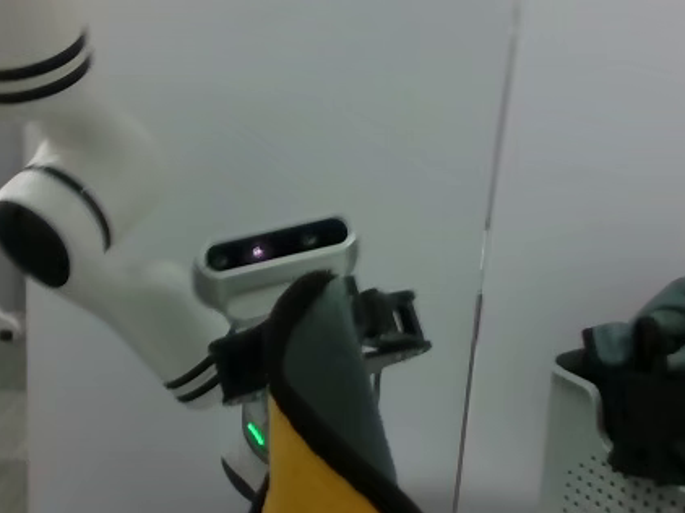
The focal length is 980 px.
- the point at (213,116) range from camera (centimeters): 78.6
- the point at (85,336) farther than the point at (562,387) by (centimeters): 12.4
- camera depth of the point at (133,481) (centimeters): 86.8
